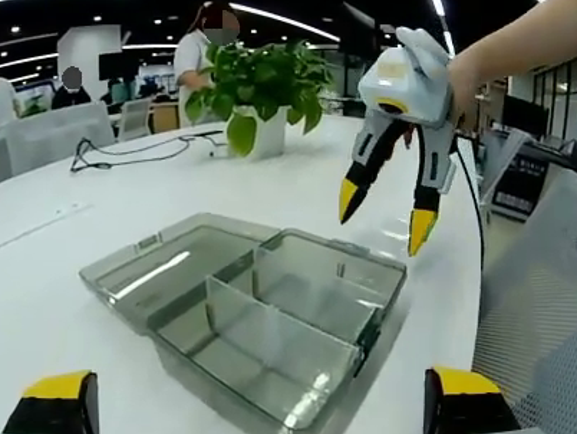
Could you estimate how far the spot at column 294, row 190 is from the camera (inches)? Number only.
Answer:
20.4
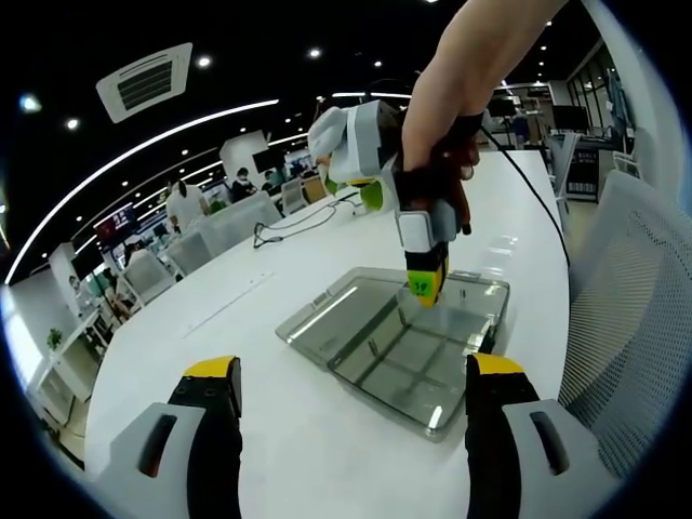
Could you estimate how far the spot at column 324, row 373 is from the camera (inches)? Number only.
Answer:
9.0
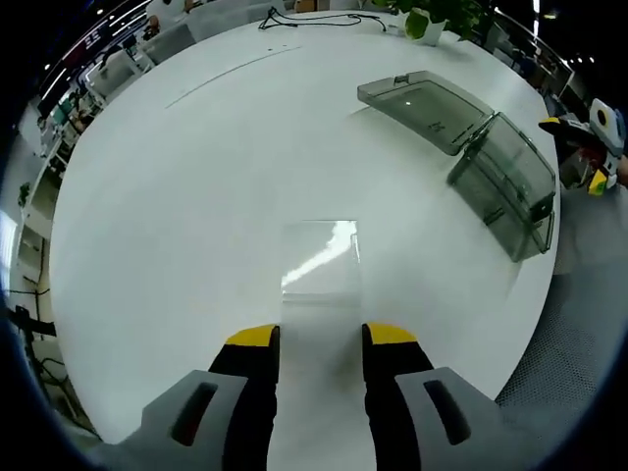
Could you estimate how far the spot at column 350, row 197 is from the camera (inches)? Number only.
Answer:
6.1
